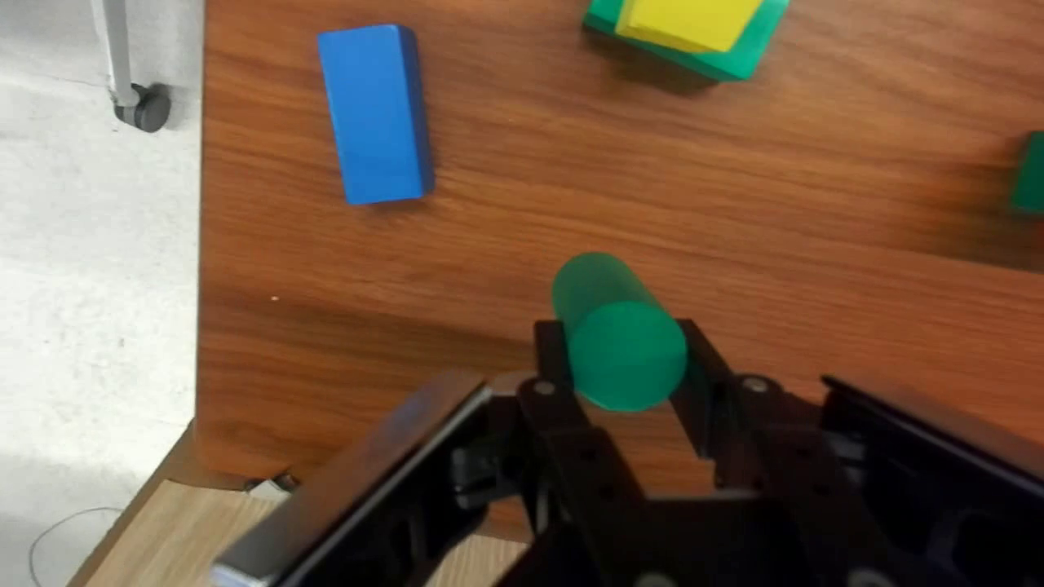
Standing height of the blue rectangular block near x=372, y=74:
32 mm
